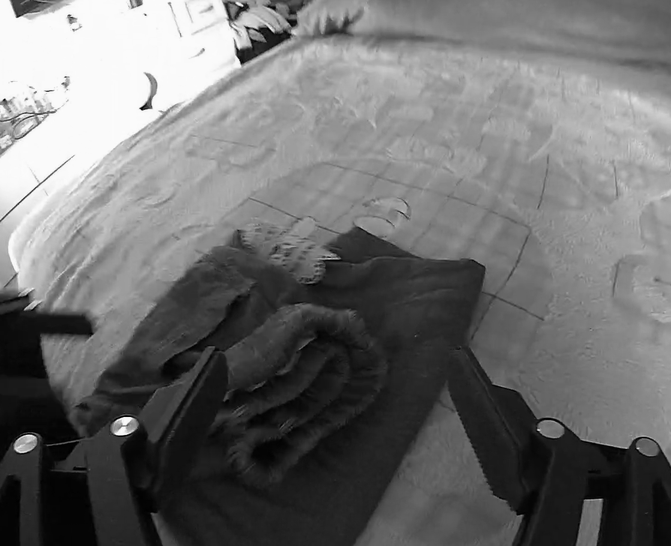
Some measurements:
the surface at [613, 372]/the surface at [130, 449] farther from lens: the surface at [613, 372]
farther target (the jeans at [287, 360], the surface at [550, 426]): the jeans at [287, 360]
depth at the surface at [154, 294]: 30.2 cm
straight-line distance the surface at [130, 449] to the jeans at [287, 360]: 10.4 cm
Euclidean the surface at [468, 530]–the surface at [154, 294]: 29.8 cm
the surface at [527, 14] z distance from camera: 54.7 cm
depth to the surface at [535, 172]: 30.2 cm
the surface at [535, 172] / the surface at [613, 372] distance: 20.8 cm
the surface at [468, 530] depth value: 13.3 cm
